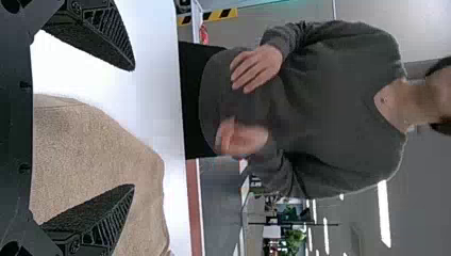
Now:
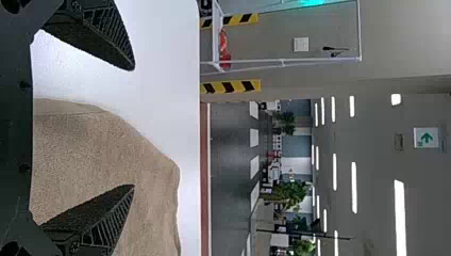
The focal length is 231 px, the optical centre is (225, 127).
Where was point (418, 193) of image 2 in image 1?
[398, 176]
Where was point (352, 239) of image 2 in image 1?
[340, 225]
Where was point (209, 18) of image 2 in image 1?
[188, 15]
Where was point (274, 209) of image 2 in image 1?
[265, 202]
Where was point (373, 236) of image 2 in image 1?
[360, 220]
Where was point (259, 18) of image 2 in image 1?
[238, 13]
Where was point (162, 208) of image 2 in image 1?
[148, 199]
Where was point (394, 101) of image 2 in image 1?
hidden
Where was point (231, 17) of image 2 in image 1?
[210, 13]
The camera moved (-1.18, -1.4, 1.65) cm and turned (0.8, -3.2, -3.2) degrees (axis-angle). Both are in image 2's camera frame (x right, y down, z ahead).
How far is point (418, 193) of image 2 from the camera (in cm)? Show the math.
Match in image 1: (398, 176)
Lens distortion: small
Without the rotation = (398, 176) rotated by (-0.8, 3.2, 3.2) degrees = (416, 192)
Disparity in x = 416 - 418 = -2 px, too small to triangulate
Depth by eye ≈ 302.1 cm
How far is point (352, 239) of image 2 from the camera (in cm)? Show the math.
Match in image 1: (340, 225)
Lens distortion: small
Without the rotation = (340, 225) rotated by (-0.8, 3.2, 3.2) degrees = (351, 239)
Disparity in x = 351 - 352 = -1 px, too small to triangulate
Depth by eye ≈ 598.4 cm
